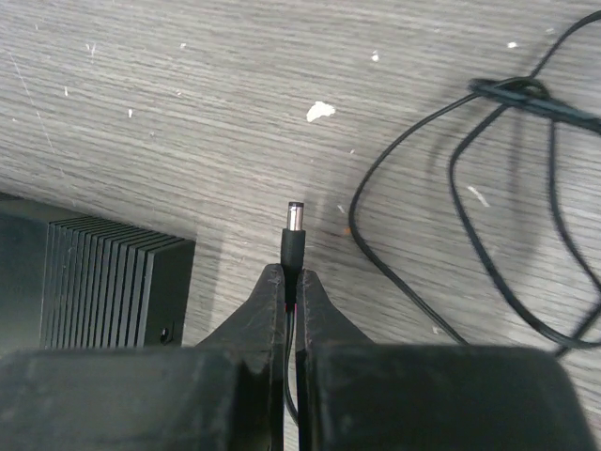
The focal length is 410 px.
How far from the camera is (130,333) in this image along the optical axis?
15.1 cm

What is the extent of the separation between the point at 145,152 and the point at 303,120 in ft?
0.232

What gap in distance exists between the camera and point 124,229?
0.169 metres

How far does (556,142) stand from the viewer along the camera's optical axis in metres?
0.133

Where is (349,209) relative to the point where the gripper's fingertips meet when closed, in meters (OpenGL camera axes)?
(0.021, 0.026, -0.003)

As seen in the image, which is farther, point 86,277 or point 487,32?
point 86,277

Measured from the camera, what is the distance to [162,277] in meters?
0.154

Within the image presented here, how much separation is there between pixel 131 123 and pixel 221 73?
46mm

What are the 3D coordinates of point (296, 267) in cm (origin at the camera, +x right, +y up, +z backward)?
(-0.1, -1.4, -13.7)

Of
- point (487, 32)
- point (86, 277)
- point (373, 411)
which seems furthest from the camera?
point (86, 277)

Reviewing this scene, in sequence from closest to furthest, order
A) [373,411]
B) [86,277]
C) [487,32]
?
[373,411] < [487,32] < [86,277]

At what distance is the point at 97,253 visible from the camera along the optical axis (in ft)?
0.502

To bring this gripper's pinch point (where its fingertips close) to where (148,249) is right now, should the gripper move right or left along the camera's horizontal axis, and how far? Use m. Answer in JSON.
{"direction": "left", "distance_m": 0.053}

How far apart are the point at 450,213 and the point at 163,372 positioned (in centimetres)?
13.0

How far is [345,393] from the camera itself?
0.105 ft

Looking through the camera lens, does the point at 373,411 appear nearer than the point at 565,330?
Yes

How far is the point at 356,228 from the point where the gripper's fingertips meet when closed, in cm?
3.0

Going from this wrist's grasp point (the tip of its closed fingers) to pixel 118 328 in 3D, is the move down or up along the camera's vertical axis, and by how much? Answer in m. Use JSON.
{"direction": "down", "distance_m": 0.019}

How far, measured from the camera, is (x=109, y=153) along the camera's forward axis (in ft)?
0.584

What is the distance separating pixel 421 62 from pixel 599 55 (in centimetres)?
5.5

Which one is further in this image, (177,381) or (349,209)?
(349,209)

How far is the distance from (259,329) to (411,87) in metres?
0.102

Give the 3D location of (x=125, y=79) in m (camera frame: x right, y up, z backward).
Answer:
(-0.074, 0.062, -0.172)

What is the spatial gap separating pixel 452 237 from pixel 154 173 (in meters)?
0.123

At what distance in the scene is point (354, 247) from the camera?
155 millimetres

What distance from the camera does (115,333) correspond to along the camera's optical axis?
153 mm

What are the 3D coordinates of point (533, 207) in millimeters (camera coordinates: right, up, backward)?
(79, 6, -137)
